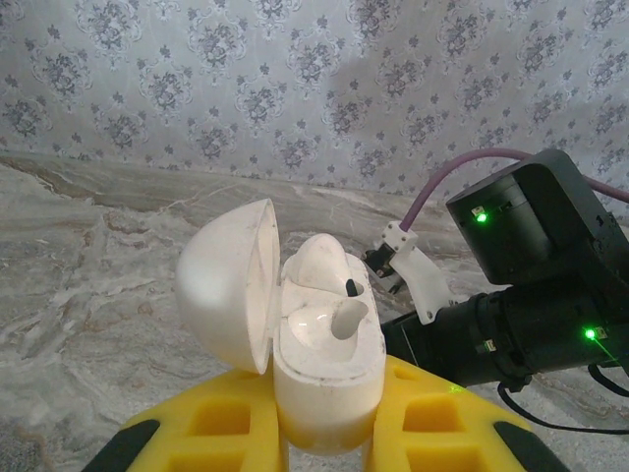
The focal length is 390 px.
Width across the open-lidded charging case located at (311, 312), please. Tell me briefly.
Answer: Looks like 47 mm.
